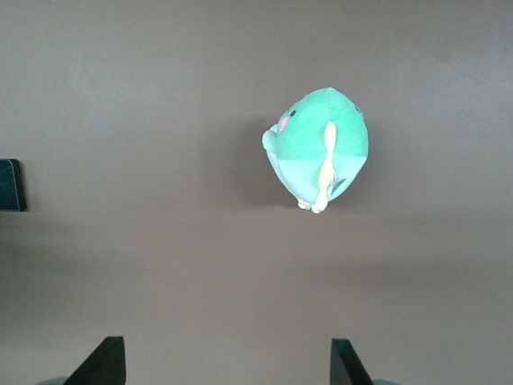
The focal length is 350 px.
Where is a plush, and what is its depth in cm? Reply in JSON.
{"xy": [320, 150], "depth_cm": 36.3}
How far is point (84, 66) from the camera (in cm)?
52.1
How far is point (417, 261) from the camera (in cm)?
57.2
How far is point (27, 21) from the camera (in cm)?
51.0
